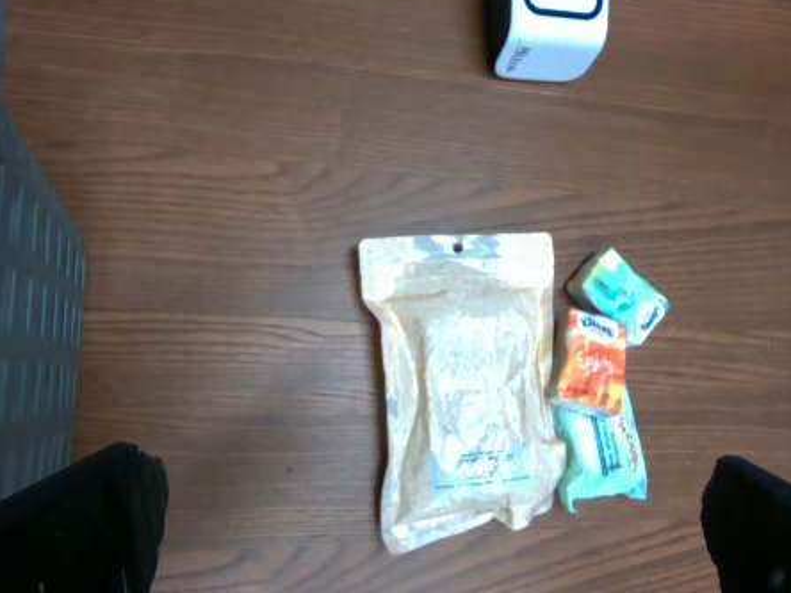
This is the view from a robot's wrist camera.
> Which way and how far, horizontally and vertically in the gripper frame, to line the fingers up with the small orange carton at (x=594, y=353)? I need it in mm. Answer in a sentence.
Move the gripper 128 millimeters right and 179 millimeters down.
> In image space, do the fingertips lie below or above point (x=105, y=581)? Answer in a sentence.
The fingertips appear above point (x=105, y=581) in the picture.
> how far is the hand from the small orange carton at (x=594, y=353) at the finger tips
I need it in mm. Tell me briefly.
About 374 millimeters straight-line.
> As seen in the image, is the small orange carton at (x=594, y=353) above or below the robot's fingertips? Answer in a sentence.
The small orange carton at (x=594, y=353) appears above the robot's fingertips in the image.
